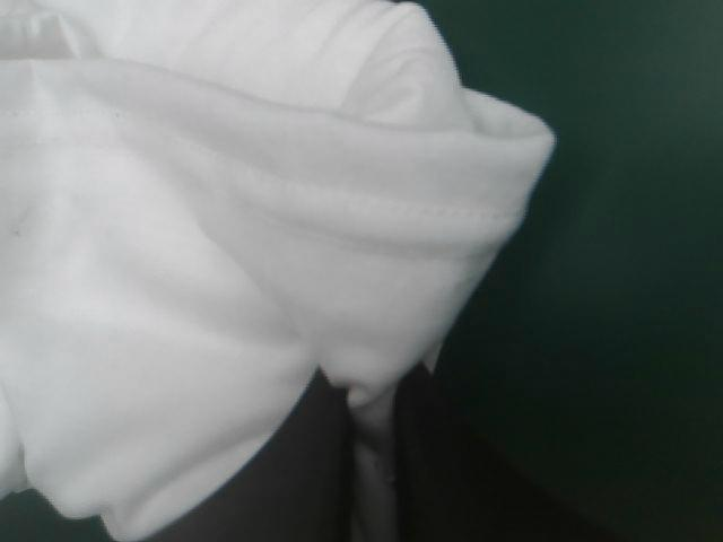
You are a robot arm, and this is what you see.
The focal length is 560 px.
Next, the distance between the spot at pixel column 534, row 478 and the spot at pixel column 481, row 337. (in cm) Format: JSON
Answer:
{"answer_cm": 3.0}
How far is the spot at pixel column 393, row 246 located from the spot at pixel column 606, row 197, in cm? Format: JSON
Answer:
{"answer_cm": 4.0}
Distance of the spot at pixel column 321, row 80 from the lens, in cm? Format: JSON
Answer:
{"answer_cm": 12.2}
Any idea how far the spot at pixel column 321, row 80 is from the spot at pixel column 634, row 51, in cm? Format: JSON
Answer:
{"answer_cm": 6.1}
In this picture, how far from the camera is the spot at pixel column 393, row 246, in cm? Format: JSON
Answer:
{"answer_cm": 9.8}
